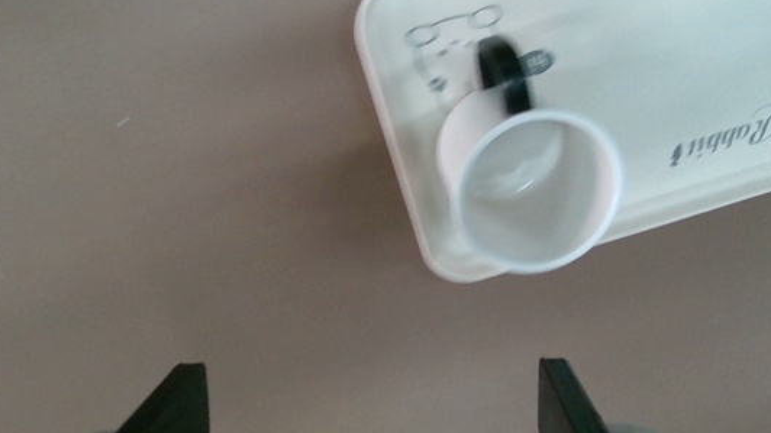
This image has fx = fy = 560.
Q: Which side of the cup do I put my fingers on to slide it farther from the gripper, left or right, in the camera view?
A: Left.
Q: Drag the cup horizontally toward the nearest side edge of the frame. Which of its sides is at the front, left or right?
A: Right.
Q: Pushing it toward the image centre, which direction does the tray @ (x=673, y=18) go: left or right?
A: Left.
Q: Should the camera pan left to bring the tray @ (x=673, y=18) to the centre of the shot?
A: No.
